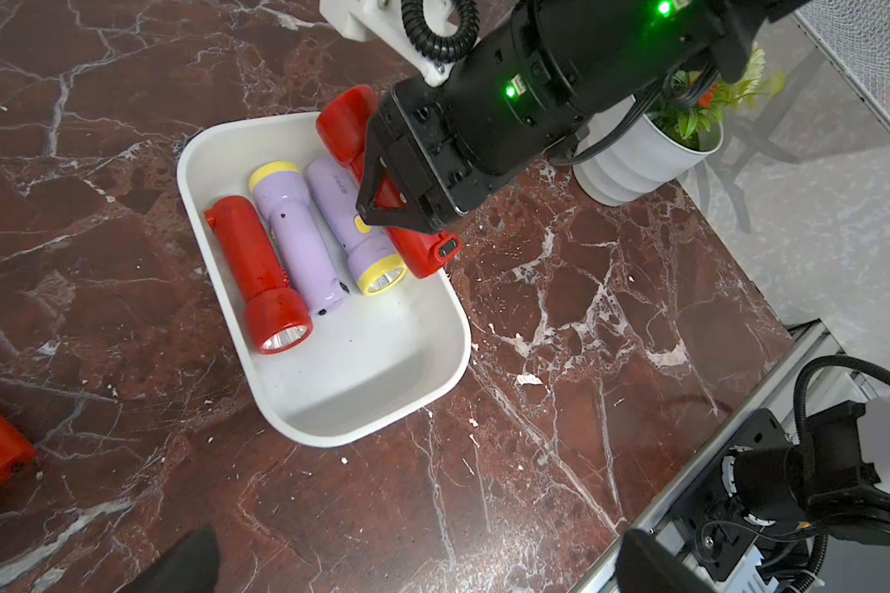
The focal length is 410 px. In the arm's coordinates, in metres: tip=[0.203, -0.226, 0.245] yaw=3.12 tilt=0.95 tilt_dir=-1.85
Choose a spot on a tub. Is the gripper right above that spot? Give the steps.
Tub: at (371, 364)
Going straight down, the gripper lands at: (307, 531)
Error right in the image ≈ 0.040 m
Error up in the image ≈ 0.120 m
Image right, in the arm's axes = (cos(yaw), sin(yaw)) = (cos(3.12), sin(3.12)) = (-1.000, 0.022)
Image up, in the arm's axes = (-sin(yaw), cos(yaw)) = (-0.022, -1.000)
Move = error right · image right + error up · image up = 0.040 · (-1.000, 0.022) + 0.120 · (-0.022, -1.000) = (-0.043, -0.119) m
Goal = tip + move = (0.203, -0.226) + (-0.043, -0.119) = (0.160, -0.345) m
Distance to move = √((-0.043)² + (-0.119)²) = 0.127 m
Lined up (within 0.02 m)? 0.127 ≥ 0.02, so no
